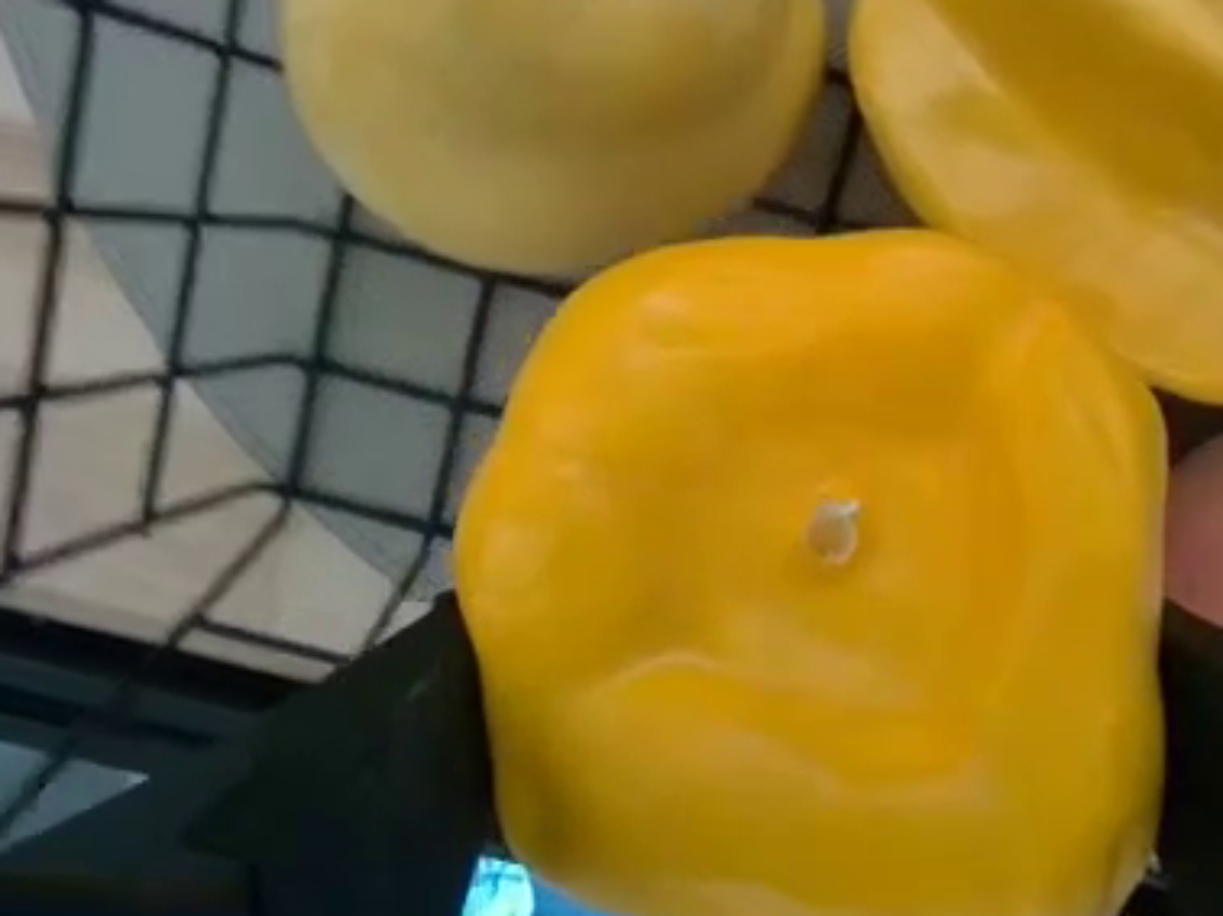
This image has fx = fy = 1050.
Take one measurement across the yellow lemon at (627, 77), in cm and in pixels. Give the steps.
True span ≈ 7.4 cm
Edges: (286, 77), (820, 77)
Span in the image = 820 − 286 = 534 px
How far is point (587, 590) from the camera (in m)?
0.09
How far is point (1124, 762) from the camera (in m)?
0.09
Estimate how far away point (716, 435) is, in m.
0.09
